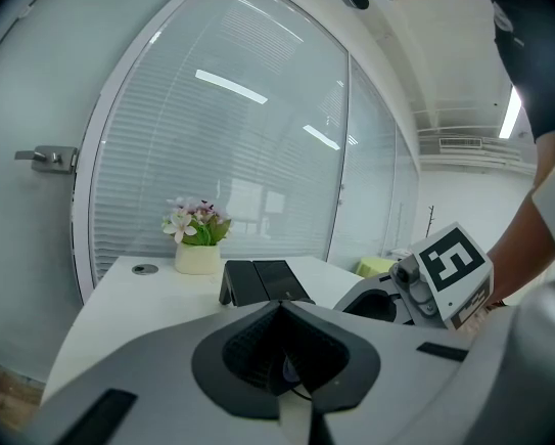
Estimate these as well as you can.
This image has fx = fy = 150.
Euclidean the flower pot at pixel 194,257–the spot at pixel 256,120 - 52.7 centimeters
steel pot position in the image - not in view
